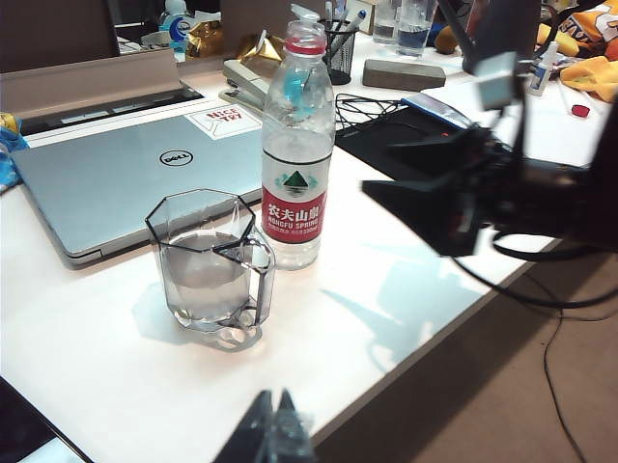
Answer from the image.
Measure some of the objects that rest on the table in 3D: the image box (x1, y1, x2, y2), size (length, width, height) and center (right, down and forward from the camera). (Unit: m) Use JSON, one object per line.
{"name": "clear glass mug", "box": [146, 189, 275, 333], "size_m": [0.088, 0.077, 0.103], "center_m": [-0.081, 0.033, 0.366]}

